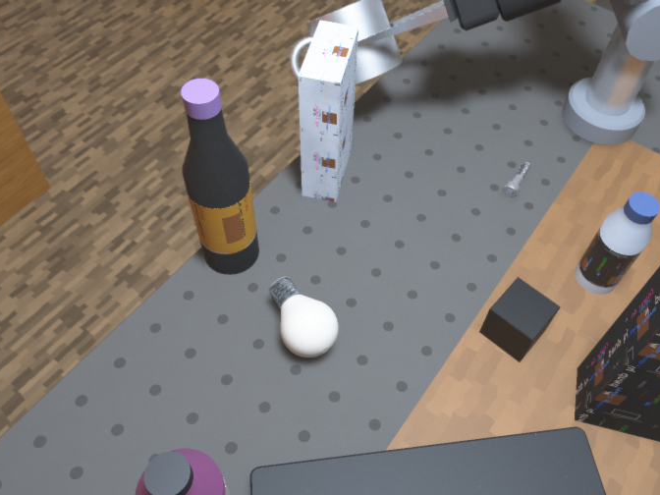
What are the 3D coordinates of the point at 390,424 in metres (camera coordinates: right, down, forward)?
(0.057, 0.168, 0.604)

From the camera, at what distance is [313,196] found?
75.6cm

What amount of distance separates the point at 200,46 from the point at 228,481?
204.8cm

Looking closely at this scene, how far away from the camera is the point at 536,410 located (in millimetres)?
612

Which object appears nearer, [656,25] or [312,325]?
[312,325]

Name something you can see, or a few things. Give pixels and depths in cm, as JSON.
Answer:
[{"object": "bulb", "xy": [303, 320], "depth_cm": 60.3}, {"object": "box", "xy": [327, 108], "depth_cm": 63.6}, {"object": "bottle", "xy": [218, 184], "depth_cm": 57.8}]

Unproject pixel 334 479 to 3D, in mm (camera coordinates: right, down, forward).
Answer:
(4, 204, 563)

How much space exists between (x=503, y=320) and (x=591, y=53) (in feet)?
1.712

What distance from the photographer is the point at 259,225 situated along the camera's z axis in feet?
2.409

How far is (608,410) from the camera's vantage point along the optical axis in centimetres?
57.0

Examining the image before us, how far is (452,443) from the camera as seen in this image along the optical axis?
582 mm

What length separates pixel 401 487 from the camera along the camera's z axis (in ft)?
1.835

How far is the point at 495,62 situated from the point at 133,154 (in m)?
1.430

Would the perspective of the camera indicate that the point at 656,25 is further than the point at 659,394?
Yes

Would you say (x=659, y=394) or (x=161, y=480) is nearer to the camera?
(x=161, y=480)

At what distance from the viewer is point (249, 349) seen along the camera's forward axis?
647mm

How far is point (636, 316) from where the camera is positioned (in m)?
0.503

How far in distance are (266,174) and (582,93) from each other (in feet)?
4.292
